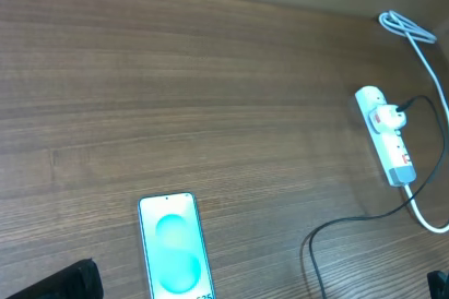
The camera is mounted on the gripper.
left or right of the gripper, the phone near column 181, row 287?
left

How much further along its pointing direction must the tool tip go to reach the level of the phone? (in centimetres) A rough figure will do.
23

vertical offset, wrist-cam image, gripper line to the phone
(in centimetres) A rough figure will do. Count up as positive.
-25

